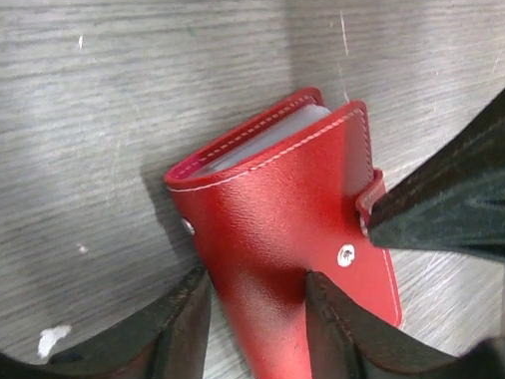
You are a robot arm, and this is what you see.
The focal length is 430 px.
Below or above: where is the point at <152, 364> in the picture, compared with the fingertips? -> Below.
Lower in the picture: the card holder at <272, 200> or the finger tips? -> The finger tips.
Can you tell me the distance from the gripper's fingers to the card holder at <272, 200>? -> 31 millimetres.
